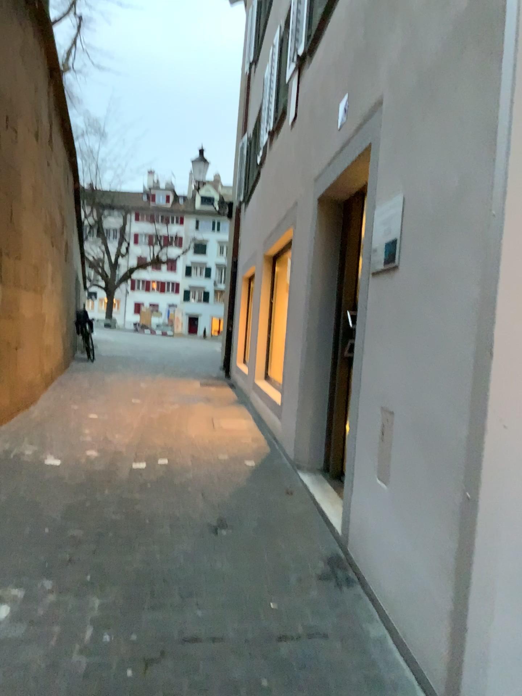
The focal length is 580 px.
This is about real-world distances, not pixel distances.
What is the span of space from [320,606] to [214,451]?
2462mm

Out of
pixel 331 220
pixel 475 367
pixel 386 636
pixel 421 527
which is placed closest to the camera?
pixel 475 367

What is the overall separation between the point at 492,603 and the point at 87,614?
150 cm

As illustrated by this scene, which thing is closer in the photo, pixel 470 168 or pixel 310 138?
pixel 470 168

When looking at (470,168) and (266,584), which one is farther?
(266,584)

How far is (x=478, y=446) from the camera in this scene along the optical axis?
5.50ft

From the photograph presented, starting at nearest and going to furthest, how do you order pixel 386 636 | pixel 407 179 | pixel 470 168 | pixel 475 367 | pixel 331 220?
pixel 475 367 → pixel 470 168 → pixel 386 636 → pixel 407 179 → pixel 331 220

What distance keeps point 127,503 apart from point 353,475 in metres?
1.43

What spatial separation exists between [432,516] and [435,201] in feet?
3.63

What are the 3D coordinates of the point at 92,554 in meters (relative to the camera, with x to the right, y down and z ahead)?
(-0.80, 1.02, 2.78)

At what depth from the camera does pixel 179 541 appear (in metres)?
2.96

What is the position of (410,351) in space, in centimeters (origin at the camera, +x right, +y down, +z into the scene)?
(58, 4, 224)

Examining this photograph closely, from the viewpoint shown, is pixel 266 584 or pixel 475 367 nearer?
pixel 475 367

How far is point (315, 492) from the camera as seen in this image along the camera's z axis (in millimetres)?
3742

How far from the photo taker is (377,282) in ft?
8.75

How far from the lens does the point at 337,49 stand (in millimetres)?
4004

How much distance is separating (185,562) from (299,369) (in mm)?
2037

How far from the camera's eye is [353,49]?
345 centimetres

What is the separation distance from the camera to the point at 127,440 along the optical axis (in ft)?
15.5

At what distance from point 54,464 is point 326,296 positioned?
7.61 ft

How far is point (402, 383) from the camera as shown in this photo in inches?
90.7

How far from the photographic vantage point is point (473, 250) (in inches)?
69.9

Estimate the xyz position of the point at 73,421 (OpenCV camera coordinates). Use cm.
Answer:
(-158, 69, 493)
